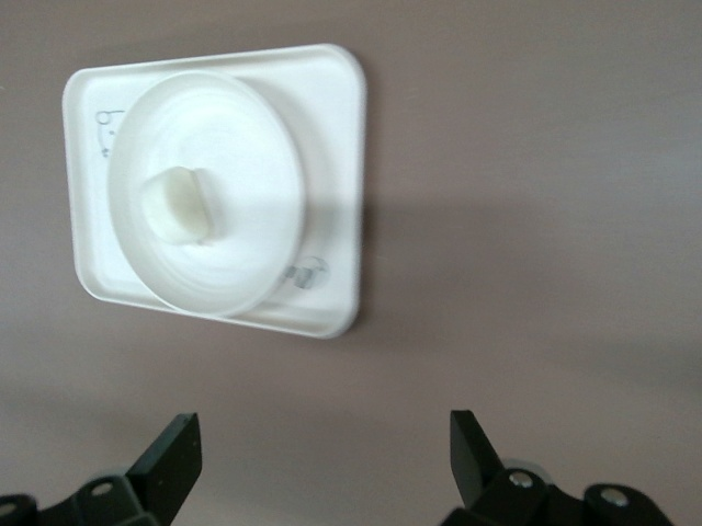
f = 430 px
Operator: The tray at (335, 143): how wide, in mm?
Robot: Approximately 219 mm
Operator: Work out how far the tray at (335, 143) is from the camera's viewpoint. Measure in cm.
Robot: Approximately 31.9 cm
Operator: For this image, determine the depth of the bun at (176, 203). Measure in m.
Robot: Approximately 0.339 m
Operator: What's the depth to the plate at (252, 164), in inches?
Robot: Approximately 13.6 in
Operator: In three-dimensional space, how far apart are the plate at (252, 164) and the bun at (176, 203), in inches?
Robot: Approximately 2.7 in
